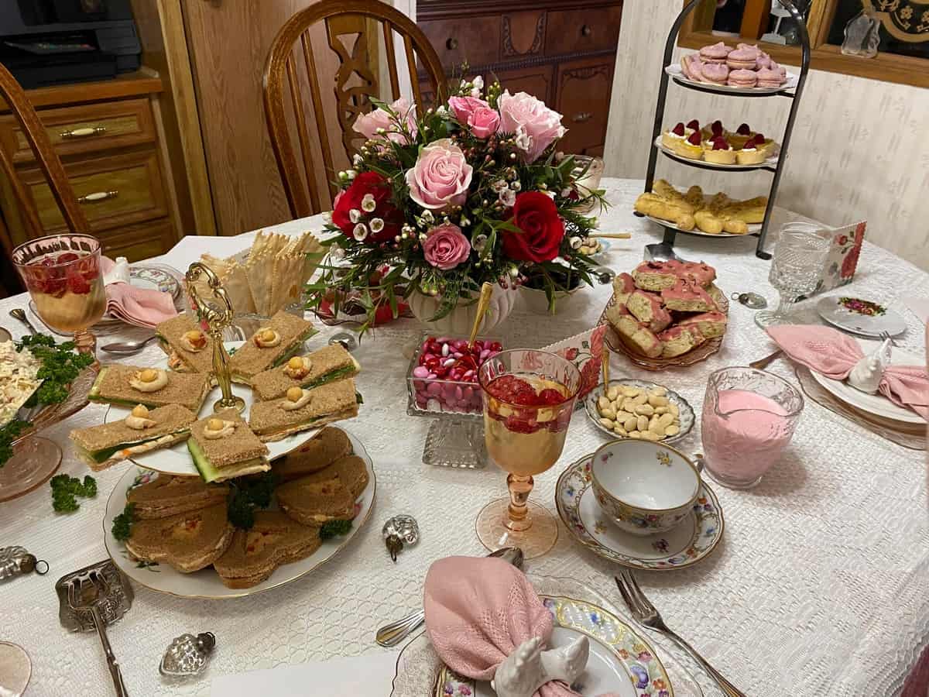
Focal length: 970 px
- Along the viewing direction, how far away is the floral saucer at (635, 545), in mm?
- 912 millimeters
- Distance between the gold-stemmed goblet at (525, 441) and the bouquet of roses at (457, 205) please
[mm]
- 301 millimeters
- Would you say the gold-stemmed goblet at (525, 441) lies more than 440 millimeters from where the camera is?
- Yes
- Compare the depth of the glass pedestal candy dish and the spot at (300, 252). Which is farther?
- The spot at (300, 252)
- Tell me how far into the scene the spot at (919, 581) sits, measured from the camera. [mm]
- 890 millimeters
- Is it more than 600 millimeters from the camera to the bouquet of roses?
- Yes
- Straight-line distance, the floral saucer at (635, 545) to the glass pedestal candy dish at (450, 398), in mm?
- 234 millimeters
- distance from camera to the spot at (382, 159), in mm?
- 1117 millimeters
